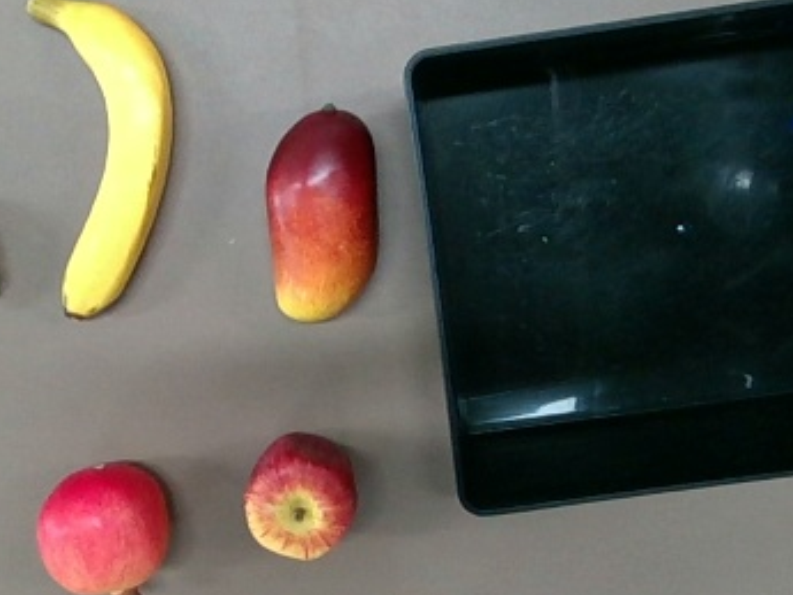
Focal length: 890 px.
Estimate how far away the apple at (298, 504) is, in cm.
52.4
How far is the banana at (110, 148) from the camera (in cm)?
51.2
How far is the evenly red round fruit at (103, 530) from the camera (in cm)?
51.0
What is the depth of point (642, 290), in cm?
54.4
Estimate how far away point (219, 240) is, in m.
0.548
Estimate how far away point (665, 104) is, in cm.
52.5
